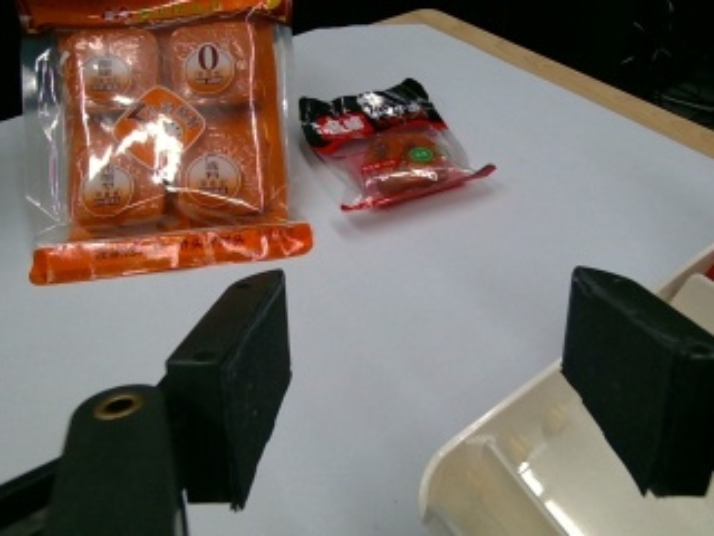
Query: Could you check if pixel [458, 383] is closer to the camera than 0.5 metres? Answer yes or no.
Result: Yes
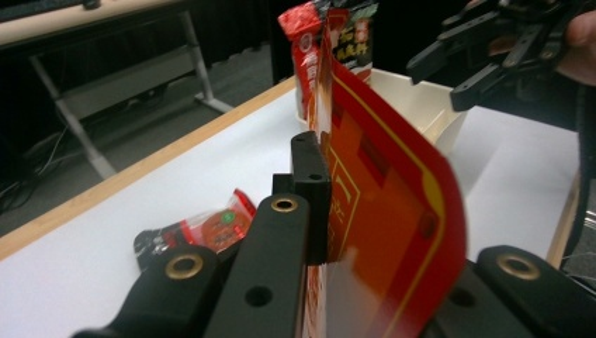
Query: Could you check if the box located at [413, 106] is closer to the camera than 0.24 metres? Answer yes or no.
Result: No
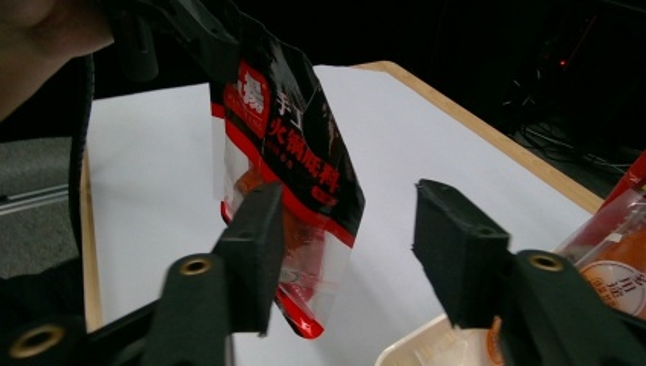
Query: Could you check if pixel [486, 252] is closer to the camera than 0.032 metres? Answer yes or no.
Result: No
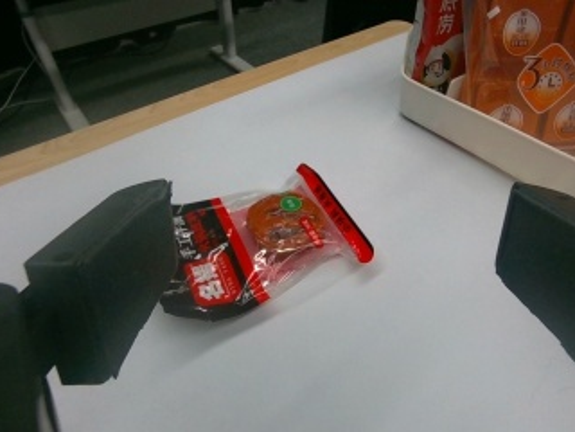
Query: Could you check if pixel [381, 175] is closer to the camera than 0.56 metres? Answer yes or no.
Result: Yes
